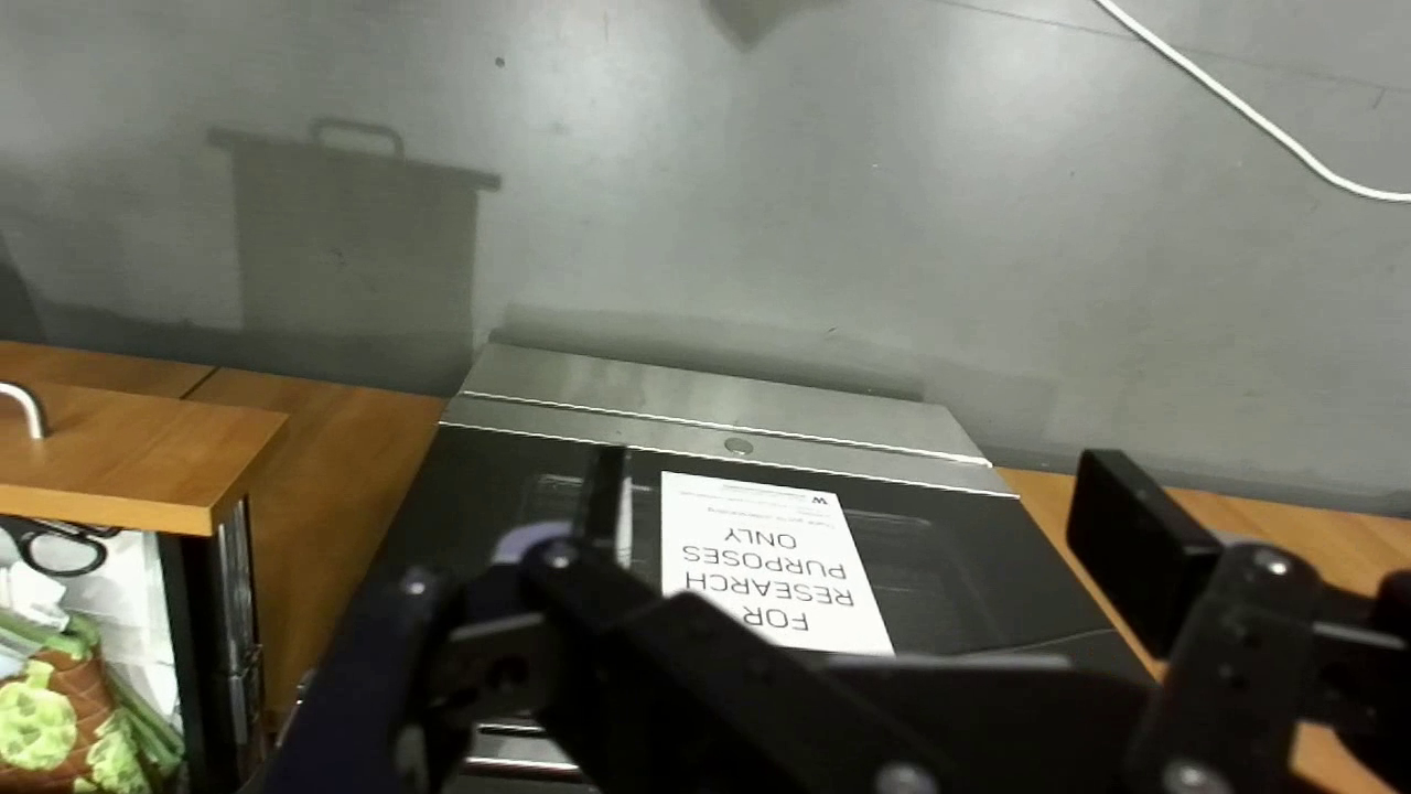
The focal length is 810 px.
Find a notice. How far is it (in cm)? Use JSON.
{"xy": [777, 568], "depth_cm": 84.1}
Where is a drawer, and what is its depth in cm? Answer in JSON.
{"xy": [144, 451], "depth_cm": 49.2}
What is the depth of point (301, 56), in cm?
112.2
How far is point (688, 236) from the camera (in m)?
1.261
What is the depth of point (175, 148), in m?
1.163
